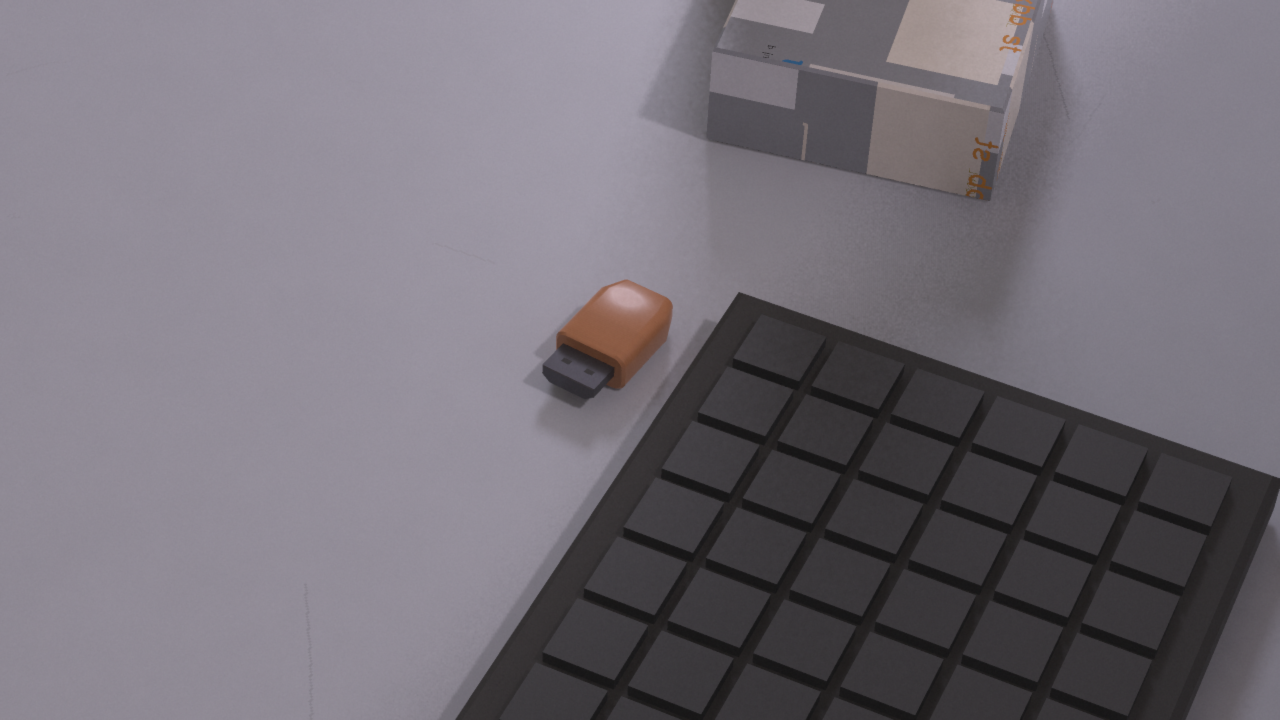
1. Is the plug seen at (609, 339) nearer than 100 cm to the camera or not? Return a boolean.
true
2. What's the distance between the plug seen at (609, 339) and the spot at pixel (517, 123)? Answer in cm. Answer in a sentence.
They're about 9.2 cm apart.
3. Along the viewing direction, how far away is the spot at pixel (1036, 669)? Answer in cm. Answer in a sentence.
That's 56.2 cm.
4. How far does the camera sit from the spot at pixel (517, 123)? Answer in cm. Answer in a sentence.
I'd estimate 70.5 cm.
5. depth check: the spot at pixel (981, 158) vs the spot at pixel (821, 700), which is farther
Answer in a sentence.
The spot at pixel (981, 158) is the more distant one.
